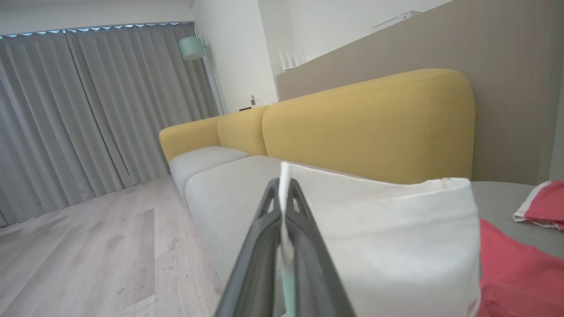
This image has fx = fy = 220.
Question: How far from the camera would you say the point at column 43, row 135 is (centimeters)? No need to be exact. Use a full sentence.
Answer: The z-distance from the camera to the point at column 43, row 135 is 235cm.

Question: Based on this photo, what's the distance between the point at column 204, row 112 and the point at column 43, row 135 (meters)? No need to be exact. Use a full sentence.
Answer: A straight line from the point at column 204, row 112 to the point at column 43, row 135 would be 1.88m long.

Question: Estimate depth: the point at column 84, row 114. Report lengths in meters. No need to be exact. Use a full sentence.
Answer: The depth of the point at column 84, row 114 is 2.52m.

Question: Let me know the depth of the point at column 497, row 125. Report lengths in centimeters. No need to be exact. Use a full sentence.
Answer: The point at column 497, row 125 is at a depth of 69cm.

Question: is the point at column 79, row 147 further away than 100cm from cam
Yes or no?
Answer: Yes

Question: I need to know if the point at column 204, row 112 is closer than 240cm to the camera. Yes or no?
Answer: No

